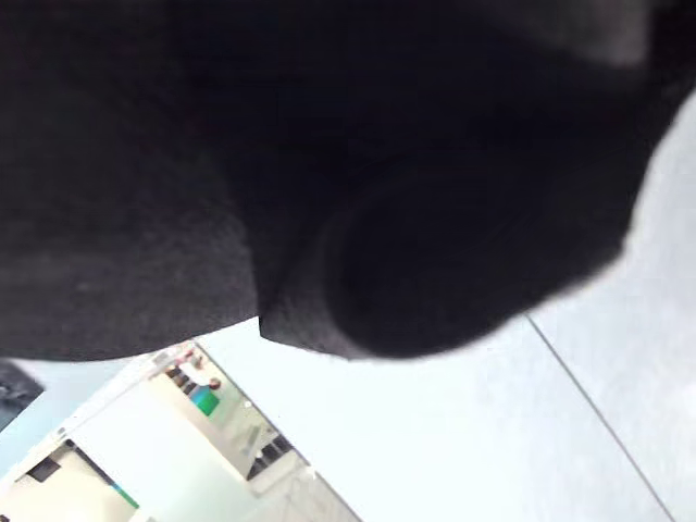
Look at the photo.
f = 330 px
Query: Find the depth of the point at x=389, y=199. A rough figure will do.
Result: 7 centimetres
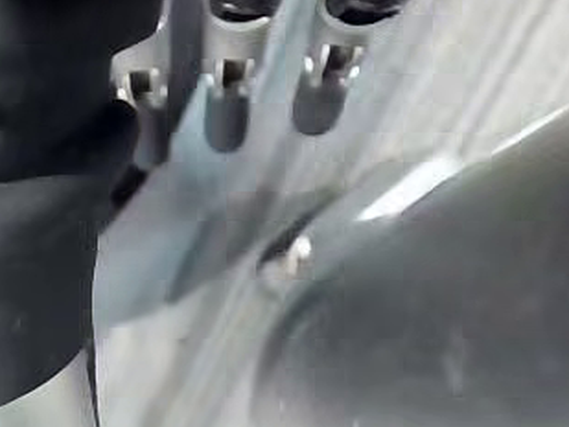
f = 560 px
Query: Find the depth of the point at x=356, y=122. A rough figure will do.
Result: 60 centimetres
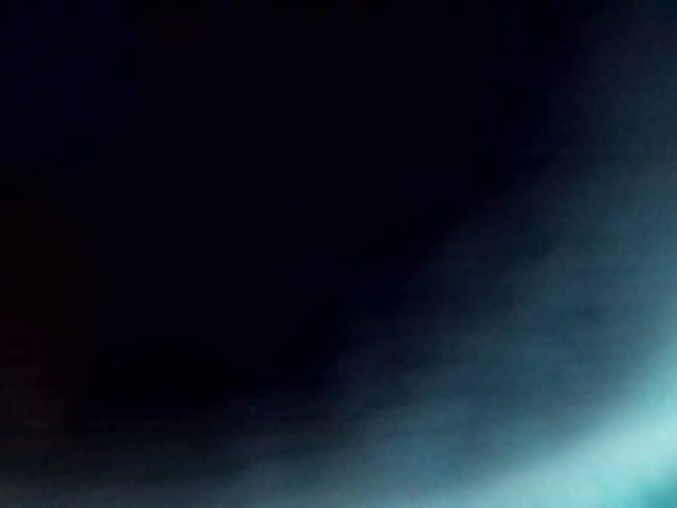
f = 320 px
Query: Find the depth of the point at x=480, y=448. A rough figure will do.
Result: 8 centimetres
